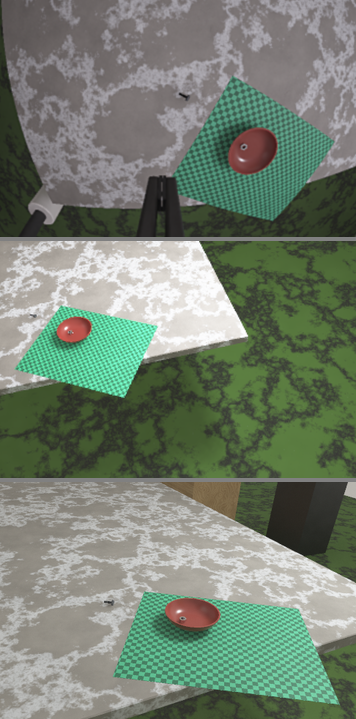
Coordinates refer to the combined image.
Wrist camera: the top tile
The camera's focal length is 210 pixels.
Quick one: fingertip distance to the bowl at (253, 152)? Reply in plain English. Measured from the fingertips, the bowl at (253, 152) is 34.2 cm away.
